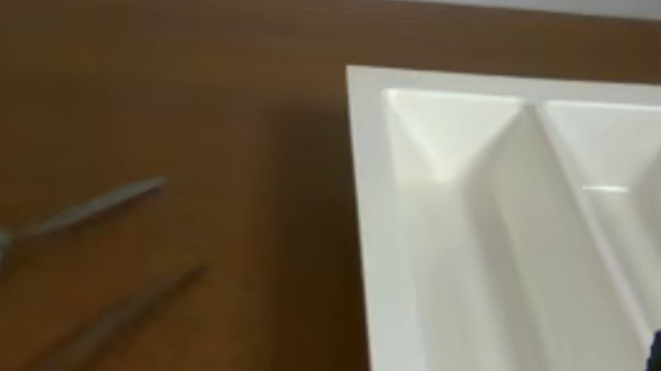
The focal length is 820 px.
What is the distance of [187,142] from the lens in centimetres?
43.8

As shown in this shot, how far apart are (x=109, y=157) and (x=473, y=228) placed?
187 mm

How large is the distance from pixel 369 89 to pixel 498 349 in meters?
0.133

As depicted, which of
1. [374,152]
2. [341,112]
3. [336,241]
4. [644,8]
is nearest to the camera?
[374,152]

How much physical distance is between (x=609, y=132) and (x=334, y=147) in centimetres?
13.9

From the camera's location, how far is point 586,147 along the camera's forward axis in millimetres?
425

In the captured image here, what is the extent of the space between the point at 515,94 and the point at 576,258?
97mm

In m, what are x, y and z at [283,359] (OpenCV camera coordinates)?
(-0.019, 0.066, 0.328)

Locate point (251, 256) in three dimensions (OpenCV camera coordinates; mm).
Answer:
(-36, 31, 372)

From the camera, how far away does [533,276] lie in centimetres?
38.0

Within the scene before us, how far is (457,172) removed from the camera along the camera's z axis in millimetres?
430

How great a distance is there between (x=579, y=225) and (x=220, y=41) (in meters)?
0.275

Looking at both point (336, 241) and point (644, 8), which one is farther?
point (644, 8)

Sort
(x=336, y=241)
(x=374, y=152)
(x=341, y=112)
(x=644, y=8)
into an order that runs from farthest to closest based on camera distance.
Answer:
(x=644, y=8)
(x=341, y=112)
(x=336, y=241)
(x=374, y=152)

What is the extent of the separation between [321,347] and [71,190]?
0.149m

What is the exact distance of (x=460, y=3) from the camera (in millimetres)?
614

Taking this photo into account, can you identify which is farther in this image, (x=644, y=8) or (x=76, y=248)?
(x=644, y=8)

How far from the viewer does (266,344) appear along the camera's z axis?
33.3cm

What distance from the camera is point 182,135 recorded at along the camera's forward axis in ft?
1.450

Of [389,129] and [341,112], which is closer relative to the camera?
[389,129]

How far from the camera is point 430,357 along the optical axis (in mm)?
342

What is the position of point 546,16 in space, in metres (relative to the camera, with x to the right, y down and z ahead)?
(0.158, -0.126, 0.609)

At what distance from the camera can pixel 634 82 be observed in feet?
1.767
